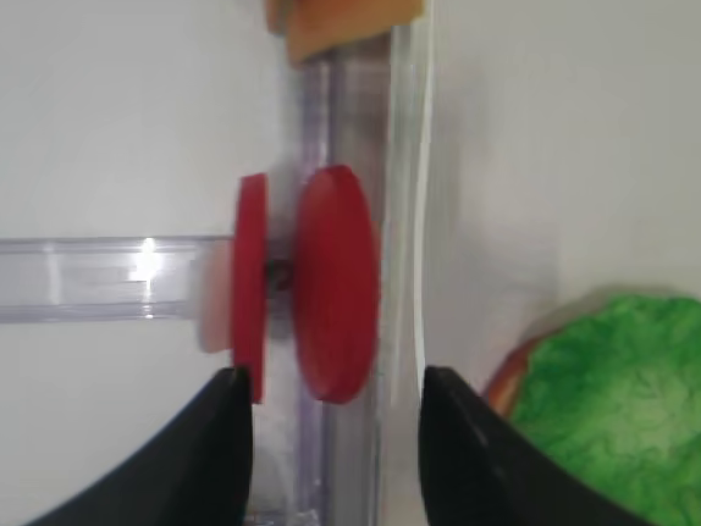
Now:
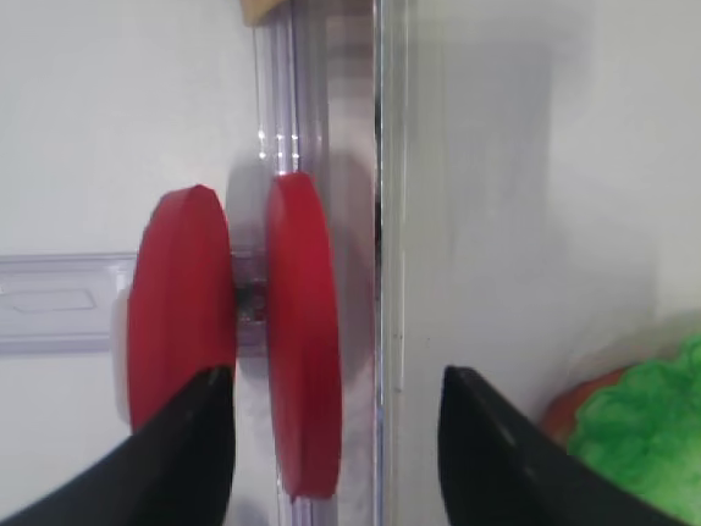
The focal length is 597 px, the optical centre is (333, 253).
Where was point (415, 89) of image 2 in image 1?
[408, 112]
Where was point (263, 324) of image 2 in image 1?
[287, 292]
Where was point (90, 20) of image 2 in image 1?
[162, 51]
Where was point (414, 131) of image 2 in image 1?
[407, 143]
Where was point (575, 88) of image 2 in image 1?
[524, 115]
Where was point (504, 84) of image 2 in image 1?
[473, 111]
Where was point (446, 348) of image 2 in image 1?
[429, 312]
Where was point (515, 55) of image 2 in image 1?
[481, 90]
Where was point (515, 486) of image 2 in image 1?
on the gripper
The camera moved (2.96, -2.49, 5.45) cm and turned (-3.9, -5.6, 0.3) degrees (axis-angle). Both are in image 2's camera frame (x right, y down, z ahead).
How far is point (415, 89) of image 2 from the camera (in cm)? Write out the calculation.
In image 1: (408, 112)
Lens distortion: small
With the camera's turn undone = (408, 112) rotated by (3.9, 5.6, -0.3) degrees = (469, 65)
Shift in x = 469 - 415 = 54 px
Pixels from centre = 469 - 333 = 136 px
Depth = (focal length * move right - pixels from centre * move ahead) / shift = (597 * 2.96 - 136 * 5.45) / 54 = (1767.12 - 741.2) / 54 = 1025.92 / 54 = 19.0 cm
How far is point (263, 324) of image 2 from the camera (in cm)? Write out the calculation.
In image 1: (287, 292)
Lens distortion: small
With the camera's turn undone = (287, 292) rotated by (3.9, 5.6, -0.3) degrees = (346, 251)
Shift in x = 346 - 263 = 83 px
Pixels from centre = 346 - 333 = 13 px
Depth = (focal length * move right - pixels from centre * move ahead) / shift = (597 * 2.96 - 13 * 5.45) / 83 = (1767.12 - 70.85) / 83 = 1696.27 / 83 = 20.4 cm
